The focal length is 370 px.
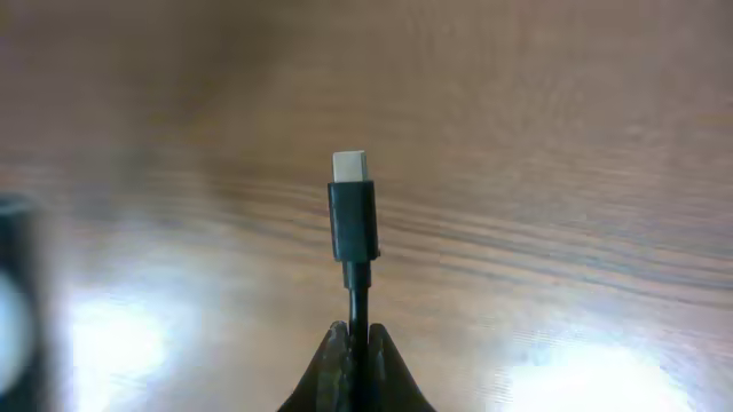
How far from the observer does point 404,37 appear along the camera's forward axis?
0.201 meters

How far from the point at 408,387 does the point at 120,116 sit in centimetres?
24.8

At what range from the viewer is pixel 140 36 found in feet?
0.729

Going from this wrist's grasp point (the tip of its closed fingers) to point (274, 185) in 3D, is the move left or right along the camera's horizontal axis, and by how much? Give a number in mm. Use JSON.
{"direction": "left", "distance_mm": 53}

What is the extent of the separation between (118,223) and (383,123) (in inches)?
7.20

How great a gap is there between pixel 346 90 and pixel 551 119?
0.112 meters

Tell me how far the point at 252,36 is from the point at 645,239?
9.63 inches

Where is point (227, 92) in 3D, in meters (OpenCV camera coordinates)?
(-0.080, -0.067, 0.219)

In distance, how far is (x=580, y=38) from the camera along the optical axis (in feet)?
0.620

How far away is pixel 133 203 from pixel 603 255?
282 millimetres

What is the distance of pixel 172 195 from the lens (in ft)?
0.762

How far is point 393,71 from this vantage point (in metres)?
0.204

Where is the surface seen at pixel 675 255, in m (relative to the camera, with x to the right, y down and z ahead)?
(0.166, 0.027, 0.196)

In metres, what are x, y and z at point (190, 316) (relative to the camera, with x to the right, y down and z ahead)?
(-0.113, 0.073, 0.242)

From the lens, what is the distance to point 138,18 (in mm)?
221

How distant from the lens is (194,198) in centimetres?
23.0

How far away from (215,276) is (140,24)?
16.0 cm

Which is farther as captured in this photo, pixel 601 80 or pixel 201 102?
pixel 201 102

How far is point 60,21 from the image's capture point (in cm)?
22.8

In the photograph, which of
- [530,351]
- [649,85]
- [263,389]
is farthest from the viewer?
[263,389]

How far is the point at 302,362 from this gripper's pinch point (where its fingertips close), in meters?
0.159

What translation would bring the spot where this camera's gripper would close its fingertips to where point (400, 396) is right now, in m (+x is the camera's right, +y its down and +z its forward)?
(0.006, -0.004, -0.036)

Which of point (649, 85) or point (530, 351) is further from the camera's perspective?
point (530, 351)

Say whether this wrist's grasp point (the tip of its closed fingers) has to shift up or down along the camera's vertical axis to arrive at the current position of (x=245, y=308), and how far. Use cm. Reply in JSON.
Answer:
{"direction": "down", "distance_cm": 3.1}

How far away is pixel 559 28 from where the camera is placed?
0.190 metres

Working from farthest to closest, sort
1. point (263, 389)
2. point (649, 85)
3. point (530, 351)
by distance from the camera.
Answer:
point (263, 389)
point (530, 351)
point (649, 85)

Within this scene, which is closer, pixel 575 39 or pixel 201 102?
pixel 575 39
